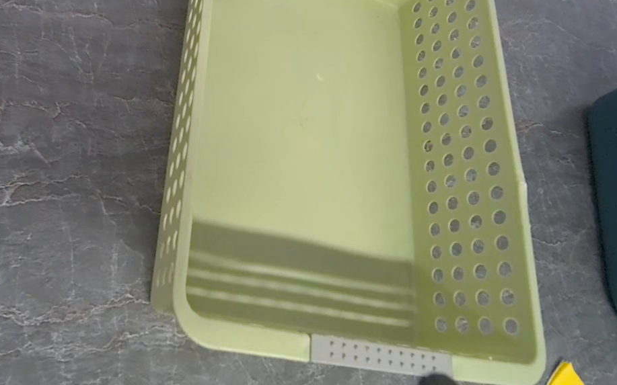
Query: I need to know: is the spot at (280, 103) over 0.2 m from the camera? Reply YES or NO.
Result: YES
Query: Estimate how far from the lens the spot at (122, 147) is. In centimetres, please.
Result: In this image, the depth of the spot at (122, 147) is roughly 26.8 cm.
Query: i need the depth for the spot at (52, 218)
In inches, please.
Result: The spot at (52, 218) lies at roughly 9.3 in from the camera.
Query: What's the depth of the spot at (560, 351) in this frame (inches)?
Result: The z-distance from the camera to the spot at (560, 351) is 16.8 in.
